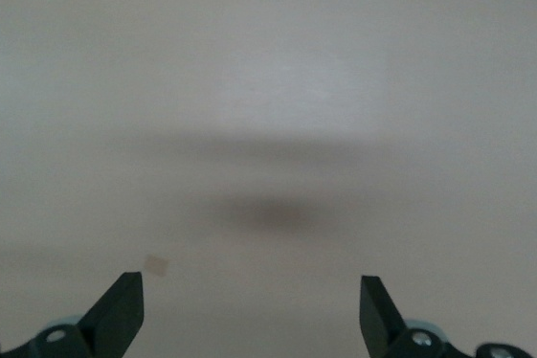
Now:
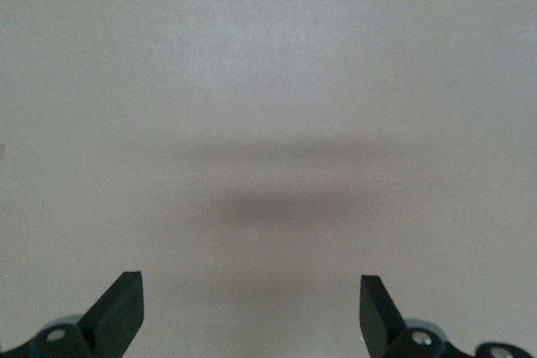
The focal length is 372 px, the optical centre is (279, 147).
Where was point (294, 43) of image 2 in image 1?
[498, 170]
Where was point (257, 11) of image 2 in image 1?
[460, 134]
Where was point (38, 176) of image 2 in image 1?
[200, 296]
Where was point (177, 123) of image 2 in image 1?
[359, 250]
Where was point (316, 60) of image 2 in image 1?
[521, 189]
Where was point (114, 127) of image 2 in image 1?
[289, 250]
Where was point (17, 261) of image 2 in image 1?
out of view
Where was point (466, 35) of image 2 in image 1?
out of view
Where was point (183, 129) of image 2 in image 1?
[365, 256]
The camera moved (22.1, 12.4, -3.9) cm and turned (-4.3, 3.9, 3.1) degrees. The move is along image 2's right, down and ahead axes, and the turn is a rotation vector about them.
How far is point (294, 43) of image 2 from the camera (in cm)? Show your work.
Same point in image 1: (498, 170)
Lens distortion: small
With the camera's turn undone = (498, 170) rotated by (4.3, -3.9, -3.1) degrees = (465, 131)
Disparity in x = 465 - 294 = 171 px
Pixels from centre = 465 - 279 = 186 px
Depth = (focal length * move right - pixels from centre * move ahead) / disparity = (372 * 22.1 - 186 * (-3.9)) / 171 = (8221.2 - (-725.4)) / 171 = 8946.6 / 171 = 52.3 cm
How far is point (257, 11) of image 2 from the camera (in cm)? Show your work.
Same point in image 1: (460, 134)
Lens distortion: small
With the camera's turn undone = (460, 134) rotated by (4.3, -3.9, -3.1) degrees = (429, 98)
Disparity in x = 429 - 257 = 172 px
Pixels from centre = 429 - 279 = 150 px
Depth = (focal length * move right - pixels from centre * move ahead) / disparity = (372 * 22.1 - 150 * (-3.9)) / 172 = (8221.2 - (-585)) / 172 = 8806.2 / 172 = 51.2 cm
